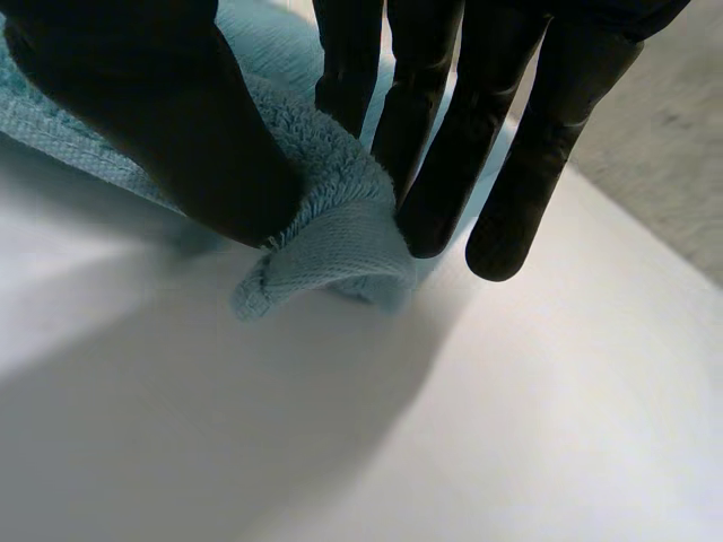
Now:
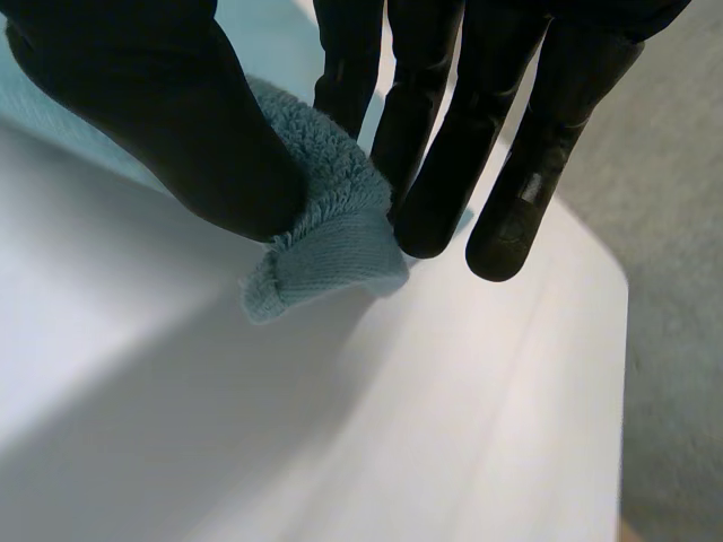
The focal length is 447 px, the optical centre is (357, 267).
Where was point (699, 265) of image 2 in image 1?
out of view
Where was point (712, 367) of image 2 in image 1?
out of view
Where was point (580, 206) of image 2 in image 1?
[682, 242]
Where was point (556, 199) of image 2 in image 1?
[653, 235]
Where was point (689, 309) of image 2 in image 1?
out of view
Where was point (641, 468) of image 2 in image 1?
out of view
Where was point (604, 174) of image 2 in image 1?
[713, 202]
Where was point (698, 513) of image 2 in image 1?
out of view
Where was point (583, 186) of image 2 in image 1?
[685, 219]
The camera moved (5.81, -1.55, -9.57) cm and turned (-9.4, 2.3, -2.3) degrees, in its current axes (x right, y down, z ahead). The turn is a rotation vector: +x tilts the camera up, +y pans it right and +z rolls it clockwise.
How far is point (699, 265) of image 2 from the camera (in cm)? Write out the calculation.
Match in image 1: out of view, so can't triangulate
Estimated depth: about 60.2 cm
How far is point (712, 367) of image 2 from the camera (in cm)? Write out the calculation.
Match in image 1: out of view, so can't triangulate
Estimated depth: about 65.2 cm
